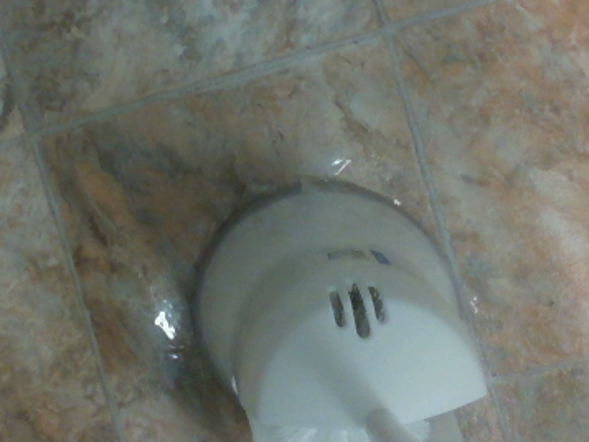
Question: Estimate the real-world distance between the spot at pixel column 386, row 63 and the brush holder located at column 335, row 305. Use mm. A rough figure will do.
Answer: Somewhere around 183 millimetres.

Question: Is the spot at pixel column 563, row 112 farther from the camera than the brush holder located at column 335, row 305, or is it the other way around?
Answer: The more distant is the spot at pixel column 563, row 112.

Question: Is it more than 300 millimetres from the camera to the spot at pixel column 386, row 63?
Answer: yes

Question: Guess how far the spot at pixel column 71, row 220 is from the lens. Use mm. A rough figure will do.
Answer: It's 518 millimetres away.

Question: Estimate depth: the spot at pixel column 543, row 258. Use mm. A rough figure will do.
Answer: 533 millimetres from the camera.

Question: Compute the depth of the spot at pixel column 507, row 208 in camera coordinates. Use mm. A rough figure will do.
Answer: Around 529 millimetres.

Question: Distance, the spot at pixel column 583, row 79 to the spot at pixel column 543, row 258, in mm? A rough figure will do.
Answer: About 94 millimetres.

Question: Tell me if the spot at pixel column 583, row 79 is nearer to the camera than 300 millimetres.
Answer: no

